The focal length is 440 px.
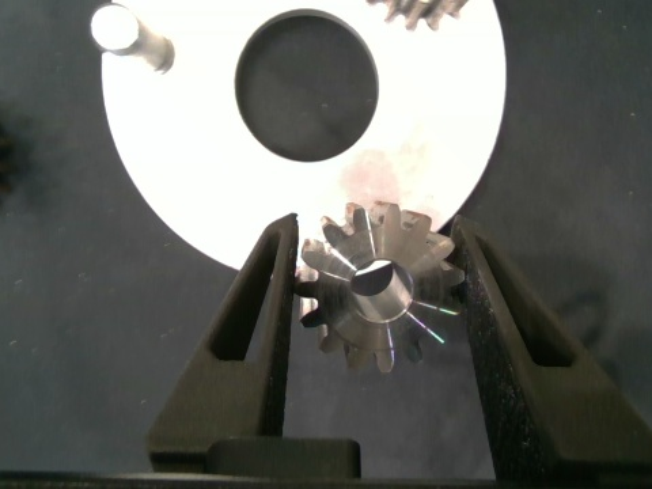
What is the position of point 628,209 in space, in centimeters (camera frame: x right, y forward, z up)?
(11.8, 16.8, 1.3)

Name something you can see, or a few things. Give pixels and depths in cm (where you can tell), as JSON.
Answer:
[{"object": "white carrier disc", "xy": [203, 150], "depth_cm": 15.2}, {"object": "silver planetary gear", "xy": [378, 288]}]

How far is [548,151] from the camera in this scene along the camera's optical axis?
0.163 meters

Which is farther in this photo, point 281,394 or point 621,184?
point 621,184

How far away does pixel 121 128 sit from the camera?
0.496 ft

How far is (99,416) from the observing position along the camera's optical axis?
17.9 centimetres

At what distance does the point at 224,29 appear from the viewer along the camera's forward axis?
0.477 ft

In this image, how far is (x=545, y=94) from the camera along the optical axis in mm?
159

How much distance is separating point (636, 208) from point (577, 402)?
0.437 ft

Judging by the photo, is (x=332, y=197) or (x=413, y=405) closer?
(x=332, y=197)

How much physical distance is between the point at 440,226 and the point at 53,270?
0.478 feet

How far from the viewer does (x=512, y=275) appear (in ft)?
0.313

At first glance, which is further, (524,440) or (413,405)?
(413,405)

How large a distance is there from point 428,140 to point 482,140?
19 mm

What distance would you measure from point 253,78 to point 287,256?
0.083 meters

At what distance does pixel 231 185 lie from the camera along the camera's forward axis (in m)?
0.155

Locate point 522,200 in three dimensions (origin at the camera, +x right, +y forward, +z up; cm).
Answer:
(7.5, 16.6, 1.7)

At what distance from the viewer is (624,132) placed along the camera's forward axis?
0.532 ft
